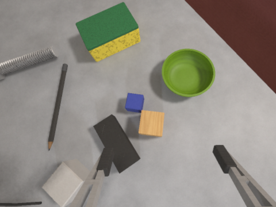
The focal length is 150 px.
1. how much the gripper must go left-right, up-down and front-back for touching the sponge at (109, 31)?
left by 6.9 centimetres, up by 6.7 centimetres, forward by 18.8 centimetres
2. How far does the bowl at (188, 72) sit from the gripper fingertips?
17.9 centimetres
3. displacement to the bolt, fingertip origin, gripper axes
left by 23.2 centimetres, up by 1.8 centimetres, forward by 18.1 centimetres
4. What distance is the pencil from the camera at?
23.9 centimetres
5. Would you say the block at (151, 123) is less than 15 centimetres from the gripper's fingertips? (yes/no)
yes
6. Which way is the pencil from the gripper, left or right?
left
